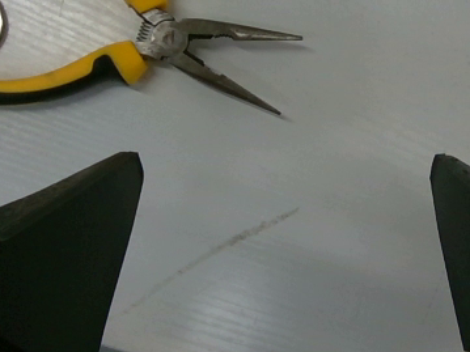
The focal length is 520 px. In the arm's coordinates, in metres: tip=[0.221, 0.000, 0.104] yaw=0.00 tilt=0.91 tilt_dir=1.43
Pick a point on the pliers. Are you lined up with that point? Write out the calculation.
Pliers: pixel (162, 39)
Going straight down, the gripper lands at: (257, 147)
Error right in the picture ≈ -0.042 m
Error up in the picture ≈ 0.047 m
Picture right, in the arm's axes = (cos(yaw), sin(yaw)) = (cos(0.00), sin(0.00)) = (1.000, 0.000)
Picture up, in the arm's axes = (-sin(yaw), cos(yaw)) = (0.000, 1.000)
Move = error right × picture right + error up × picture up = -0.042 × (1.000, 0.000) + 0.047 × (0.000, 1.000) = (-0.042, 0.047) m
New position = tip + move = (0.221, 0.000) + (-0.042, 0.047) = (0.179, 0.047) m
Distance to move = √((-0.042)² + 0.047²) = 0.063 m
Lined up (within 0.02 m)? 0.063 ≥ 0.02, so no
